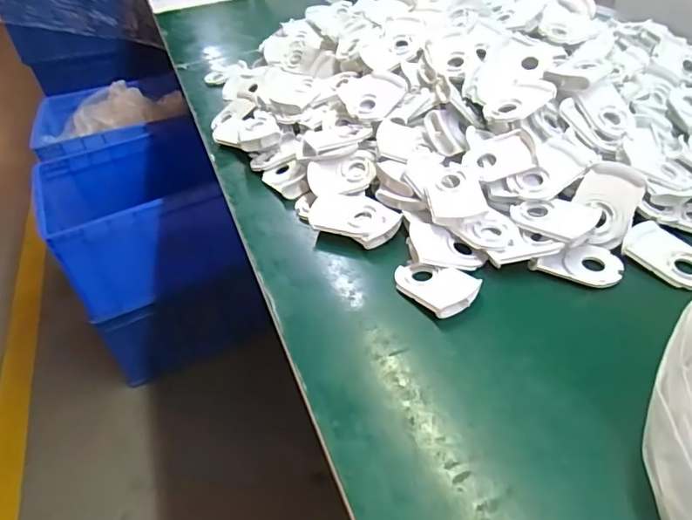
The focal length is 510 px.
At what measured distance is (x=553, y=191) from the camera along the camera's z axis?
540 mm

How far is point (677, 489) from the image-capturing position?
30.5 cm

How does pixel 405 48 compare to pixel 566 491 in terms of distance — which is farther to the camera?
pixel 405 48

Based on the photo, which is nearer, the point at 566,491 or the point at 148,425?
the point at 566,491

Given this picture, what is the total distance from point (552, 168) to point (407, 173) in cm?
15.7

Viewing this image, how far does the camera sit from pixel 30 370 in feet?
5.560

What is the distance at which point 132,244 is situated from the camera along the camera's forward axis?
1302 millimetres

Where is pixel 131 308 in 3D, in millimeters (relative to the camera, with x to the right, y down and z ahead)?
(-591, 133, 1393)

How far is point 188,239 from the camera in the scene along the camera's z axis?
137.9 centimetres

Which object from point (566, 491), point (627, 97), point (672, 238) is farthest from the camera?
point (627, 97)

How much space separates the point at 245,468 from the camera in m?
1.462

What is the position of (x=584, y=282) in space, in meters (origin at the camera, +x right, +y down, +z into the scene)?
(0.231, 0.021, 0.490)

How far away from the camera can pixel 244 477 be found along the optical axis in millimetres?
1454

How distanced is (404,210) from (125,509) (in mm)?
1162

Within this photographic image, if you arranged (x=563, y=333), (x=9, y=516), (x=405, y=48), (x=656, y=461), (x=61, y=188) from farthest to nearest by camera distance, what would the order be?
(x=61, y=188)
(x=9, y=516)
(x=405, y=48)
(x=563, y=333)
(x=656, y=461)

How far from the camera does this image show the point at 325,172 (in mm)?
629

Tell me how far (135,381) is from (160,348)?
143 mm

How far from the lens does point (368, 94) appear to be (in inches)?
26.62

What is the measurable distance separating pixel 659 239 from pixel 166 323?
50.05 inches

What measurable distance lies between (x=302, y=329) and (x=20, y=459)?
131.9cm

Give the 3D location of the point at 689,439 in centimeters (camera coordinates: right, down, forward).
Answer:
(21.4, 11.1, 31.5)

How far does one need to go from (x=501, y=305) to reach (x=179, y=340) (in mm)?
1208
